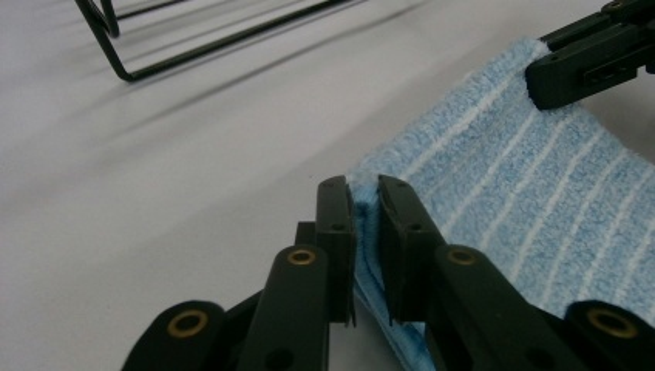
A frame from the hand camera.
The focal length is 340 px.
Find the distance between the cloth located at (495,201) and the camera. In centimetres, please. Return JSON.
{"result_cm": 14.1}

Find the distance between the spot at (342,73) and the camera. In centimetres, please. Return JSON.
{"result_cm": 18.8}

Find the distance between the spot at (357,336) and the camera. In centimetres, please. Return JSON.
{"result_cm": 12.2}

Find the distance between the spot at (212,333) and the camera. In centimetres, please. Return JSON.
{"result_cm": 5.6}

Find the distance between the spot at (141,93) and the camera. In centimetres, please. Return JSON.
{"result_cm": 15.9}

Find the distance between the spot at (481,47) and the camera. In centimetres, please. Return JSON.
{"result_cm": 22.1}

